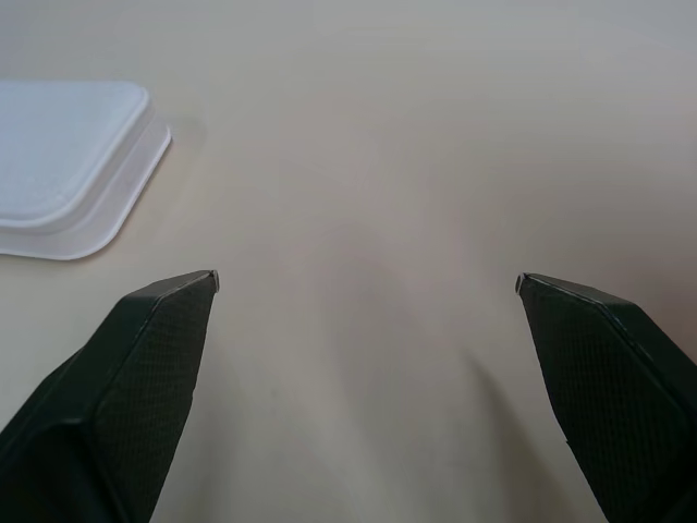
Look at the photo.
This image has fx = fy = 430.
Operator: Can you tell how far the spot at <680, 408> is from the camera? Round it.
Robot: 5 cm
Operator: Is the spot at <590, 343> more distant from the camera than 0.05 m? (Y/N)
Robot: Y
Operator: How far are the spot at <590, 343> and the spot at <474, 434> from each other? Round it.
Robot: 5 cm
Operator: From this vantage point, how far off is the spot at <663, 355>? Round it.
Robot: 6 cm
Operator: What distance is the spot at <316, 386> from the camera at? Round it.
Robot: 12 cm
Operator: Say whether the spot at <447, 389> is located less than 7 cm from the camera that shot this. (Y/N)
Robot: N
